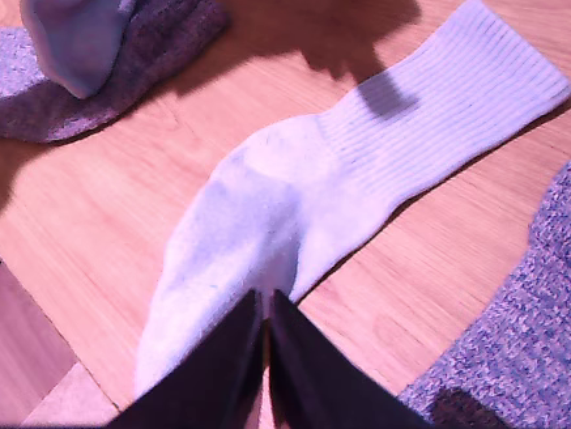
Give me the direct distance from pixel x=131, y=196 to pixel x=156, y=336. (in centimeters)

~9.6 cm

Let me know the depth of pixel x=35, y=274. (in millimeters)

~299 mm

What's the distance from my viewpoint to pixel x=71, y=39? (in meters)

~0.318 m

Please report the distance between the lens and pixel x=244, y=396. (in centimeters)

~9.7 cm

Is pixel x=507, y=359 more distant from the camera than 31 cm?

no

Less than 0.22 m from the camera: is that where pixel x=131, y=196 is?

no

